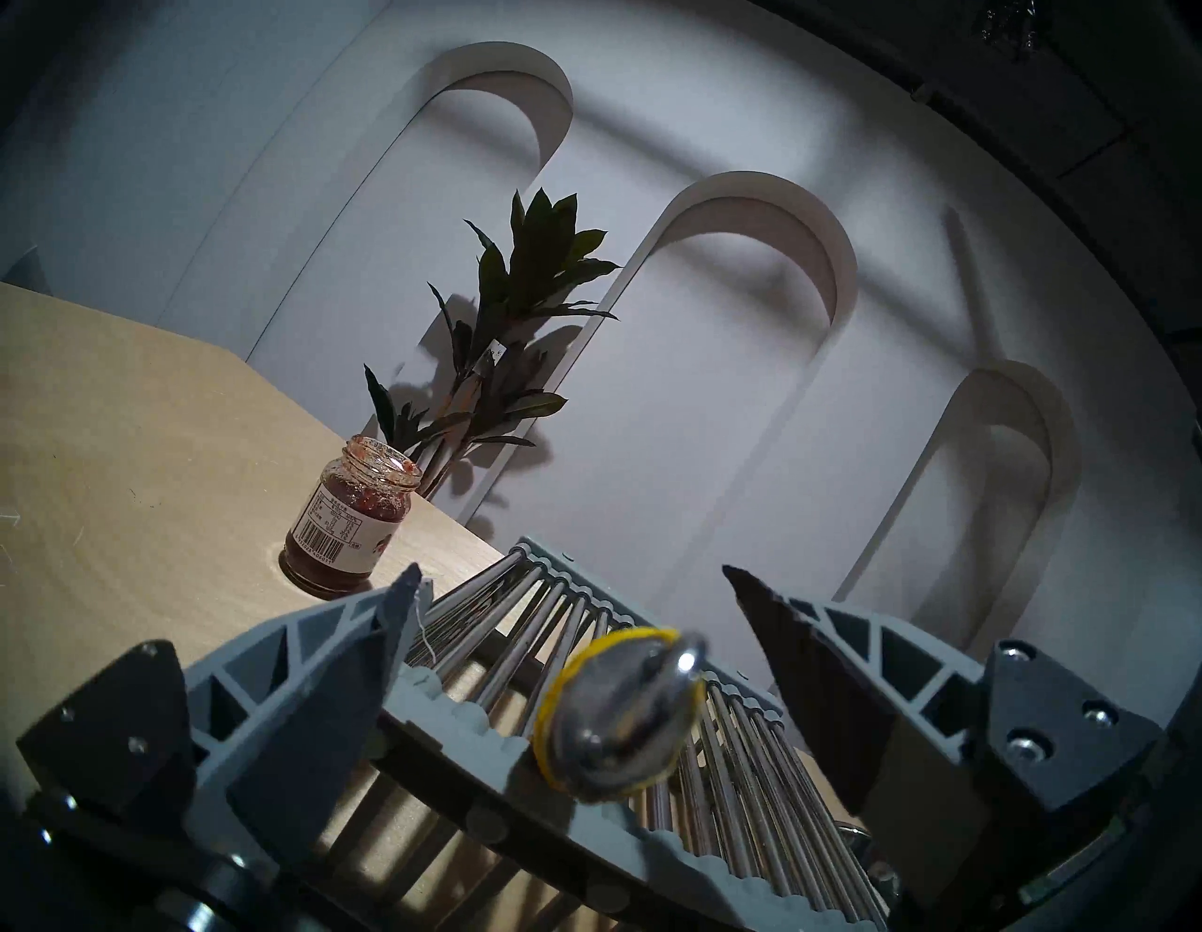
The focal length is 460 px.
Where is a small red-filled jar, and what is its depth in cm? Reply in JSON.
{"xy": [340, 535], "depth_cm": 25.6}
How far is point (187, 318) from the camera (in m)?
1.767
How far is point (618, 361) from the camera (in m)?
1.839
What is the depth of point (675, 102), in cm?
164.0
